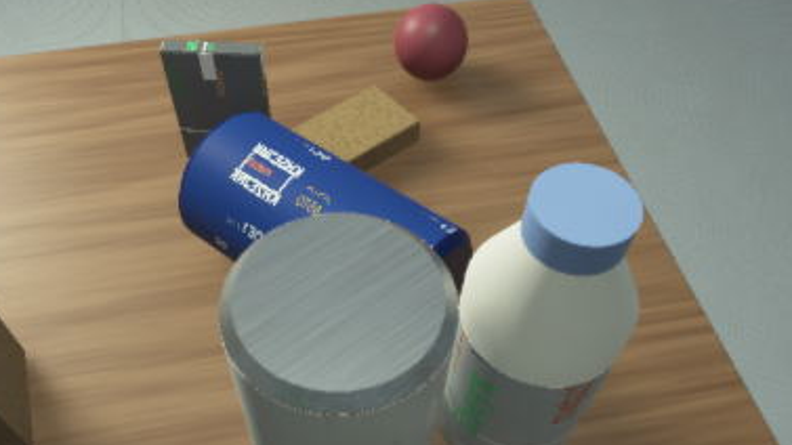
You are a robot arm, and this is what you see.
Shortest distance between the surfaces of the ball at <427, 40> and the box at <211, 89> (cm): 9
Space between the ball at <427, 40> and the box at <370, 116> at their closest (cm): 2
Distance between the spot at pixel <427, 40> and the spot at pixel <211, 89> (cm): 13
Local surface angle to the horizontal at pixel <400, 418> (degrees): 90
